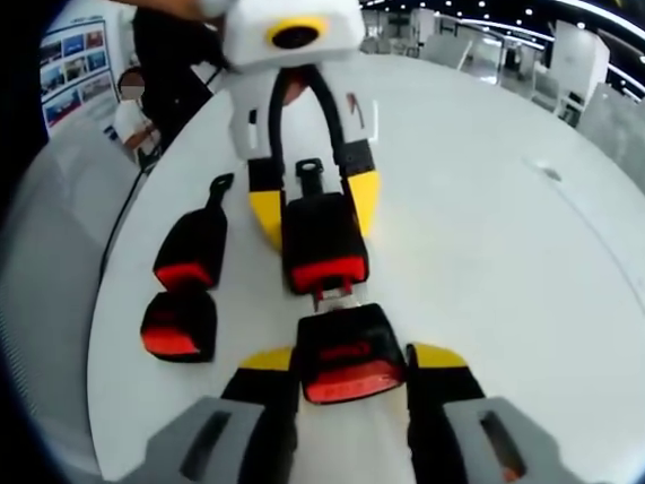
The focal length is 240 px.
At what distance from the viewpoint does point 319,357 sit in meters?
0.101

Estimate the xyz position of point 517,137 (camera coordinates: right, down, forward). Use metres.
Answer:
(0.350, -0.195, 0.294)

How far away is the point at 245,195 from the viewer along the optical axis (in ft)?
0.768

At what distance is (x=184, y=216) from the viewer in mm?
182

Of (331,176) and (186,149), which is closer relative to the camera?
(331,176)

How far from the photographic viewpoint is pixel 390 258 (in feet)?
0.537

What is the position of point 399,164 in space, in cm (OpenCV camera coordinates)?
(8.3, -8.5, 24.3)

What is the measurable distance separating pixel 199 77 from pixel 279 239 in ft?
3.452

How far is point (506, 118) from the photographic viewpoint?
0.360m

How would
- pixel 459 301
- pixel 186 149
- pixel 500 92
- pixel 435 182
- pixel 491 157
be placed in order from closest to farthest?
pixel 459 301
pixel 435 182
pixel 491 157
pixel 186 149
pixel 500 92

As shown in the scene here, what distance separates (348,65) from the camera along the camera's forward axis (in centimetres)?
11.9

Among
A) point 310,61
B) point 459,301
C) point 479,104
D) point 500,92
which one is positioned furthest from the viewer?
point 500,92

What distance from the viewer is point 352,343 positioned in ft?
0.338

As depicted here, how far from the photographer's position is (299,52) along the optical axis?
9.3 centimetres

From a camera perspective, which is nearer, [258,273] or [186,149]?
[258,273]

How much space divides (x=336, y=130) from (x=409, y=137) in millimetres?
196

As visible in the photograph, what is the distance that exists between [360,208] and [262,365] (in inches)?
4.55

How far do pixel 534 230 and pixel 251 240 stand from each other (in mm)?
263

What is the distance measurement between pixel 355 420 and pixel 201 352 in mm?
93

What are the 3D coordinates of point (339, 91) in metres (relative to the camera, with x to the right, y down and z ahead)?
(0.009, -0.093, 0.127)

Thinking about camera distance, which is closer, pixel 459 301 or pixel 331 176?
pixel 459 301

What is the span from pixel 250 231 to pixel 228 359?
10.7cm

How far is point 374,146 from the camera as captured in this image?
0.273 m
